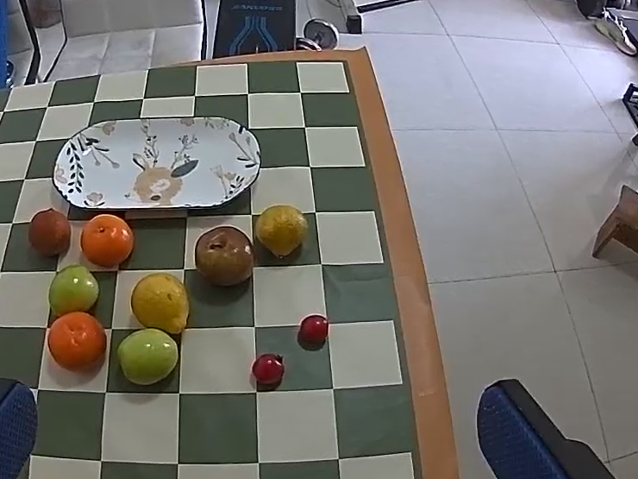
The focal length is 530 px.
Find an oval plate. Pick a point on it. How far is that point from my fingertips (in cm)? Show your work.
Where the fingertips would meet: pixel (260, 377), depth ≈ 12.9 cm
Oval plate: pixel (166, 160), depth ≈ 70.4 cm
Ahead = object depth - fingertip depth = 70.4 - 12.9 = 57.5 cm
Right of the fingertips ≈ -12.0 cm
Down from the fingertips ≈ -13.0 cm
Distance = √(ahead² + right² + down²) = √(57.5² + (-12.0)² + (-13.0)²) = 60.2 cm
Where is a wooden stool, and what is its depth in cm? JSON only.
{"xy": [631, 223], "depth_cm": 128.5}
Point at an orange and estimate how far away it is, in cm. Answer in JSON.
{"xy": [76, 339], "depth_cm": 51.8}
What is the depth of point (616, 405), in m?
1.167
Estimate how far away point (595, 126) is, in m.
1.790
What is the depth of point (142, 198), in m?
0.667
